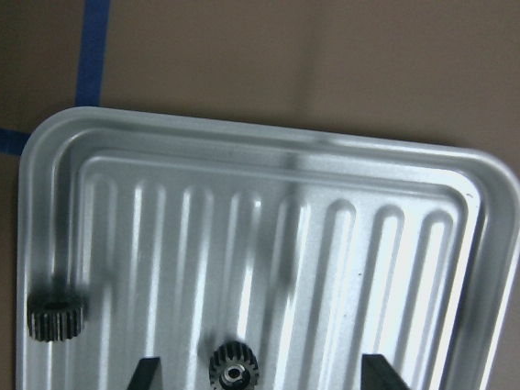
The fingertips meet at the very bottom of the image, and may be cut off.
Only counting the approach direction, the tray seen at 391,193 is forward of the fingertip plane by 2.7 centimetres.
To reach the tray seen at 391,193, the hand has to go right.
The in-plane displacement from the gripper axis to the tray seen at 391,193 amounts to 5.7 centimetres to the right and 6.6 centimetres up.
